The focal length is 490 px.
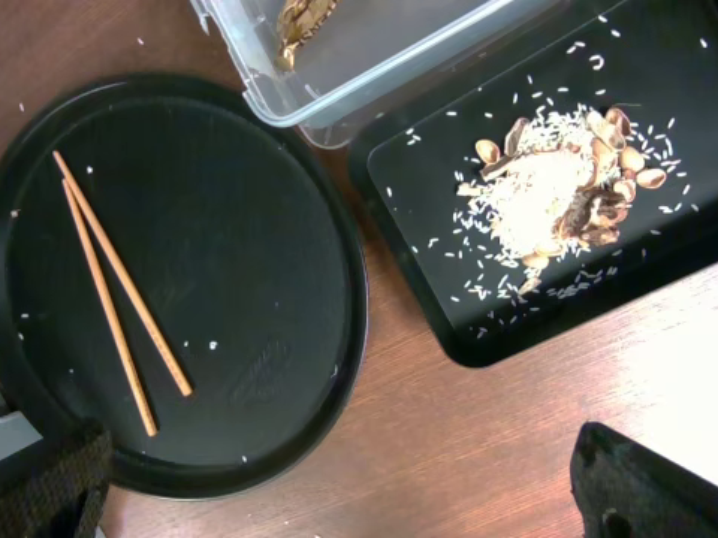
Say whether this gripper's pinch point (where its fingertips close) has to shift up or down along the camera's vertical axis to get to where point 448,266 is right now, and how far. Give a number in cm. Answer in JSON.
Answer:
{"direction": "up", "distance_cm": 3.6}

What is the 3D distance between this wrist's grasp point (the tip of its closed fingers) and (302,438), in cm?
33.2

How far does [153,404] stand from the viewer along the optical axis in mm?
430

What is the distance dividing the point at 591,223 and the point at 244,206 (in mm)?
261

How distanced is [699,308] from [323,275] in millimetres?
273

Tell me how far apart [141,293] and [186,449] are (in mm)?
146

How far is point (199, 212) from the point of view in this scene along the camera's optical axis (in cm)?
39.7

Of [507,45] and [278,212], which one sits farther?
[278,212]

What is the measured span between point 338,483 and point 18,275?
1.142 feet

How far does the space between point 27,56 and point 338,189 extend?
0.990 feet

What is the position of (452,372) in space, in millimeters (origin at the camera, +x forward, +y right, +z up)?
(387, 73, -82)

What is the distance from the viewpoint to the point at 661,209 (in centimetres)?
34.6

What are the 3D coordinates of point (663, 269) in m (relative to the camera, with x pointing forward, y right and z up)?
(0.345, 0.212, -0.001)

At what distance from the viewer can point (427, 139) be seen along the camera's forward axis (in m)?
0.363

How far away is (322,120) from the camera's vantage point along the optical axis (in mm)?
337

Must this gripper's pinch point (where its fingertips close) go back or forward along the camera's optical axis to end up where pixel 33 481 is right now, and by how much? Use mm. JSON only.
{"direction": "back", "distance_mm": 25}

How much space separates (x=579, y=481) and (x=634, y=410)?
327mm

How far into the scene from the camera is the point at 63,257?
0.424 metres

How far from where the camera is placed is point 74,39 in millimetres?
399

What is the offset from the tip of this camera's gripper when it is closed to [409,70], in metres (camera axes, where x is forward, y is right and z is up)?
(0.220, 0.036, 0.163)

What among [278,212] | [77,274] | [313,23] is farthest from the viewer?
[77,274]

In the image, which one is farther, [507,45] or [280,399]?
[280,399]

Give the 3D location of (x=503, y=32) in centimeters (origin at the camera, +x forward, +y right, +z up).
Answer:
(34.0, 10.0, 16.5)

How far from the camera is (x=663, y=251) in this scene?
0.349m

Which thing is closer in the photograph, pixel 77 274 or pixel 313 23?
pixel 313 23

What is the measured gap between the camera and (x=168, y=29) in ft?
1.262

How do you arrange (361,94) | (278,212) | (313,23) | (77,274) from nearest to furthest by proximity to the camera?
(361,94), (313,23), (278,212), (77,274)
